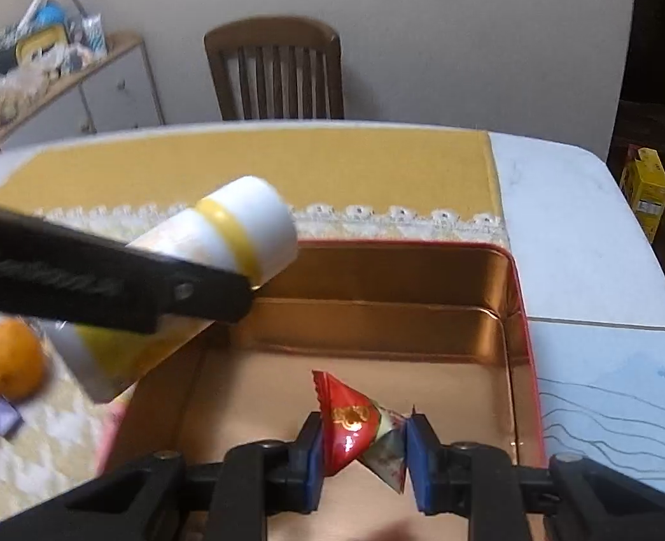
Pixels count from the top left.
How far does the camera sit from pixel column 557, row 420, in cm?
23.7 centimetres
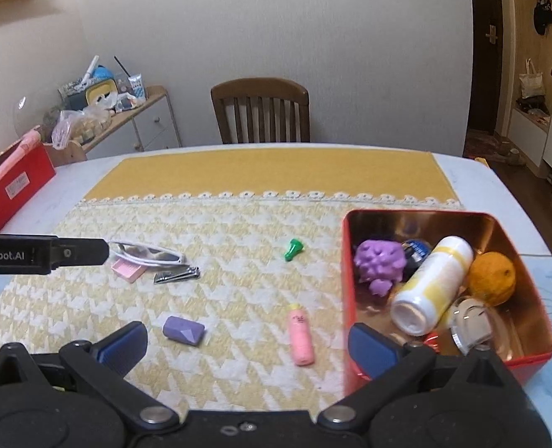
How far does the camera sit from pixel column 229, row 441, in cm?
4.6 centimetres
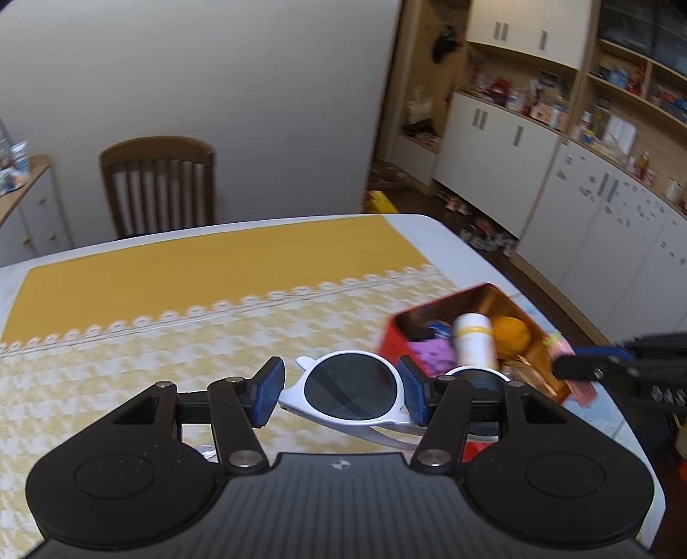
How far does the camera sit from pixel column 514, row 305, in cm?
36.9 centimetres
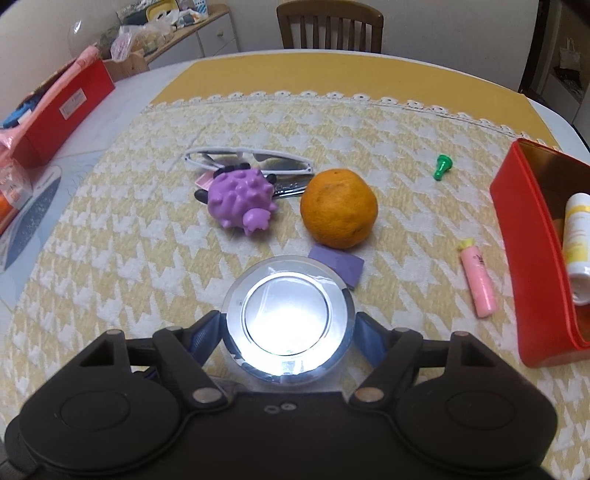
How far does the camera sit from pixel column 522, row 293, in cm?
15.1 centimetres
